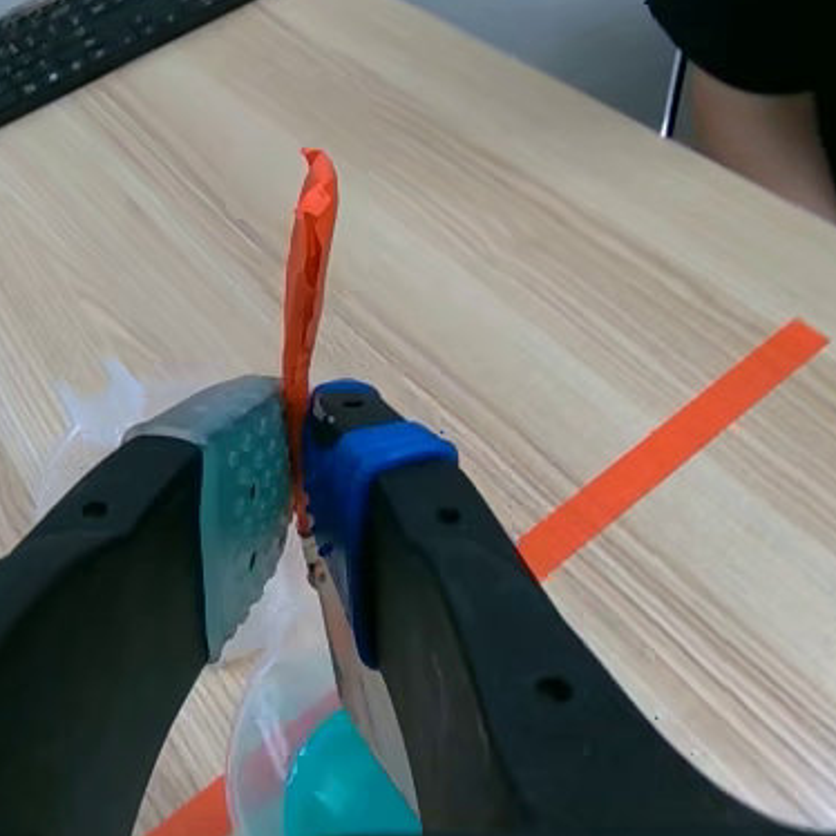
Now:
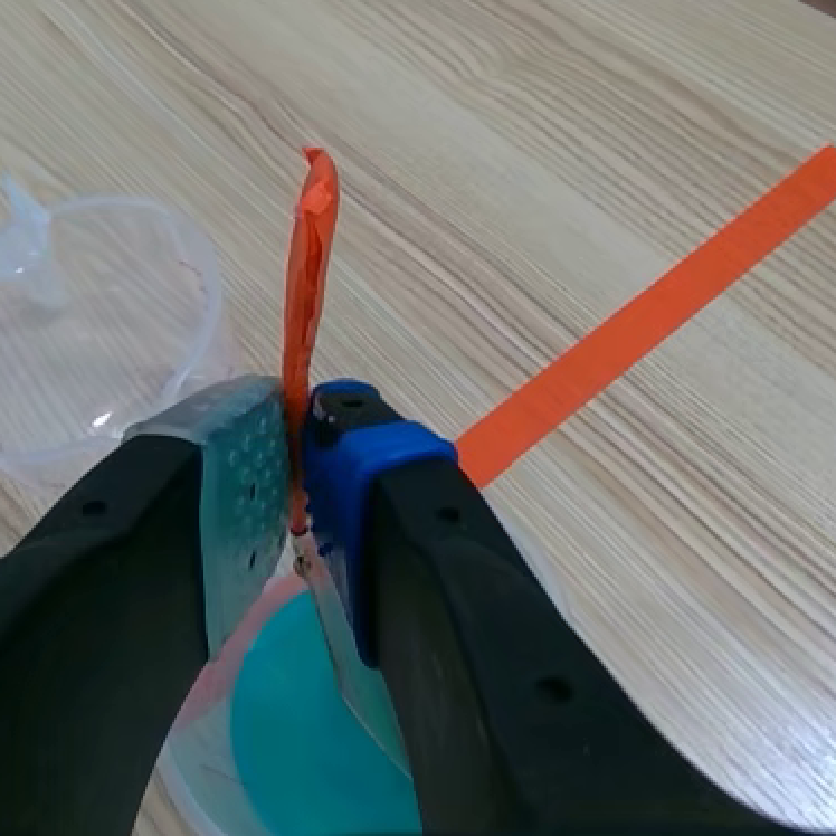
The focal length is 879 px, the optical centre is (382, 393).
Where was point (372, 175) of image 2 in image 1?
[405, 341]
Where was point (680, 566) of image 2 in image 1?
[665, 688]
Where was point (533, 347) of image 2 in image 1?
[540, 494]
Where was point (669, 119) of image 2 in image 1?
[658, 294]
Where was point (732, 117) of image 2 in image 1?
[711, 293]
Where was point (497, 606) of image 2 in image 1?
on the gripper
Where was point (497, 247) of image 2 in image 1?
[510, 406]
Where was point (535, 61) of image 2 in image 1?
[544, 242]
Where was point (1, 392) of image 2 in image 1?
hidden
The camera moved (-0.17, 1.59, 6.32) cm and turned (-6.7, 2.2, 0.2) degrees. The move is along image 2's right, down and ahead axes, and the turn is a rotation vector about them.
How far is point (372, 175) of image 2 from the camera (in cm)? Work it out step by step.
Same point in image 1: (405, 341)
Lens distortion: small
With the camera's turn undone = (405, 341) rotated by (6.7, -2.2, -0.2) degrees = (371, 237)
Disparity in y = 237 − 175 = 62 px
Pixels from centre = 237 − 393 = -156 px
Depth = (focal length × move down − pixels from centre × move ahead) / disparity = (879 × 1.59 − (-156) × 6.32) / 62 = (1397.61 − (-985.92)) / 62 = 2383.53 / 62 = 38.4 cm
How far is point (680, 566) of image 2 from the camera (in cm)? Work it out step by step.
Same point in image 1: (665, 688)
Lens distortion: small
With the camera's turn undone = (665, 688) rotated by (6.7, -2.2, -0.2) degrees = (621, 574)
Disparity in x = 621 − 680 = -59 px
Pixels from centre = 621 − 382 = 239 px
Depth = (focal length × move right − pixels from centre × move ahead) / disparity = (879 × (-0.17) − 239 × 6.32) / (-59) = (-149.43 − 1510.48) / (-59) = -1659.91 / (-59) = 28.1 cm
